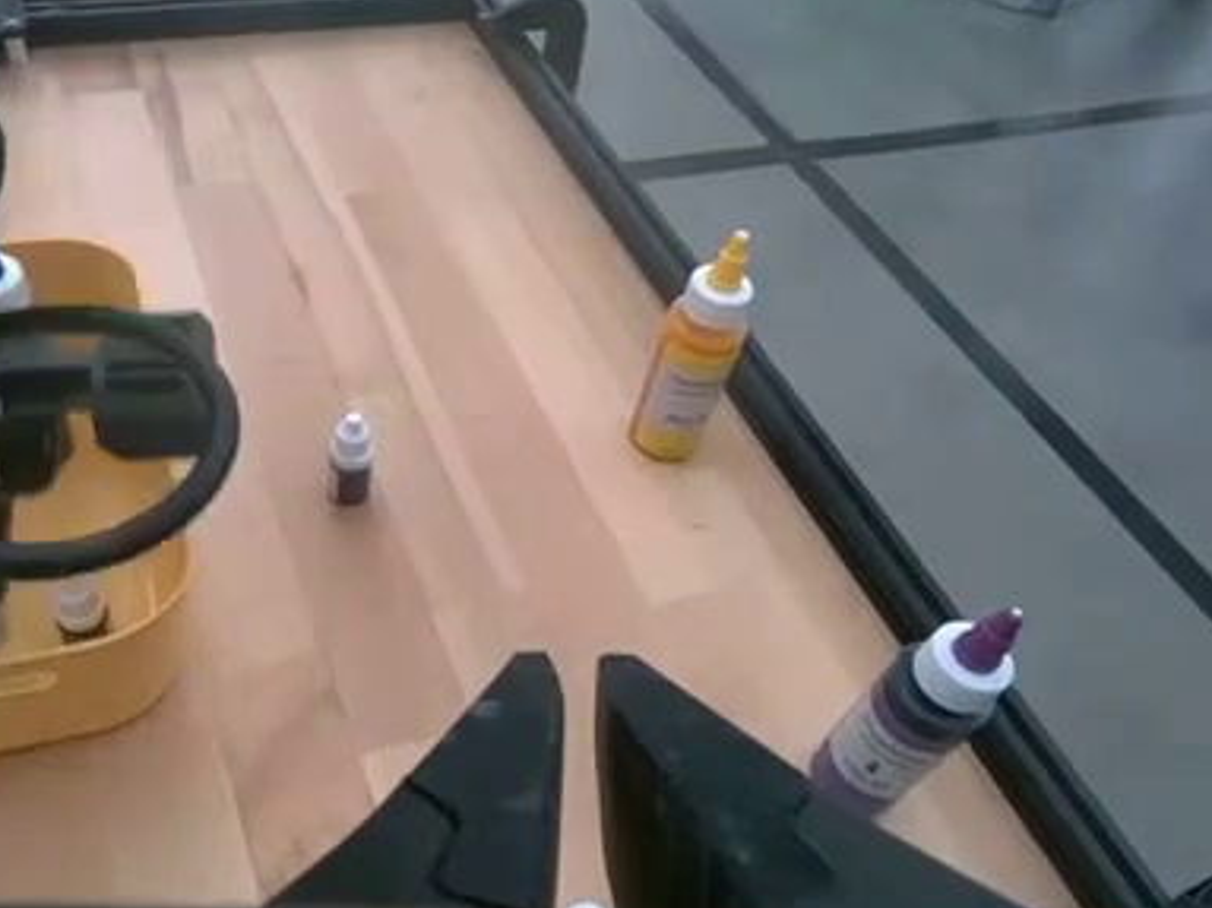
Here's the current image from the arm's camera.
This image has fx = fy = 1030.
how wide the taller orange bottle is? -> 0.037m
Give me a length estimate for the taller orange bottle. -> 0.110m
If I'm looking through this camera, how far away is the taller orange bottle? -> 0.448m
